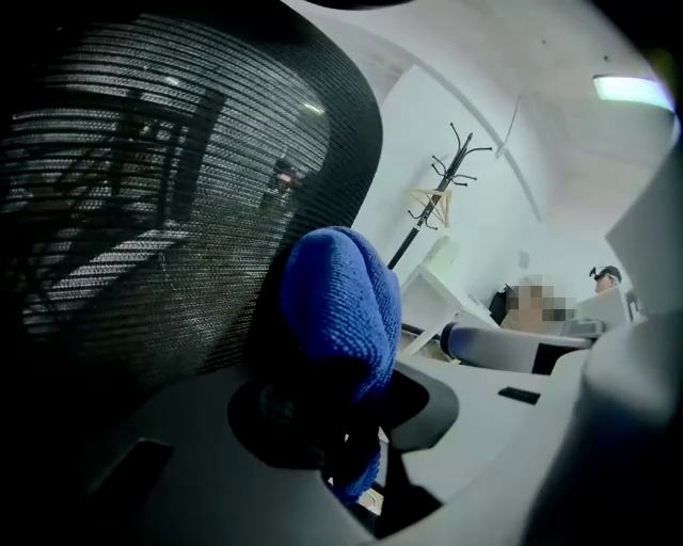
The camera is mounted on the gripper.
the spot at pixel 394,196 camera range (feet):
3.5
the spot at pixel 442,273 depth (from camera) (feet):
4.4
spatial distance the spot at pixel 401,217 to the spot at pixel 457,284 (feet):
3.3
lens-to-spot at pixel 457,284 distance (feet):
4.8
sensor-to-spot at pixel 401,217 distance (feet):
3.7
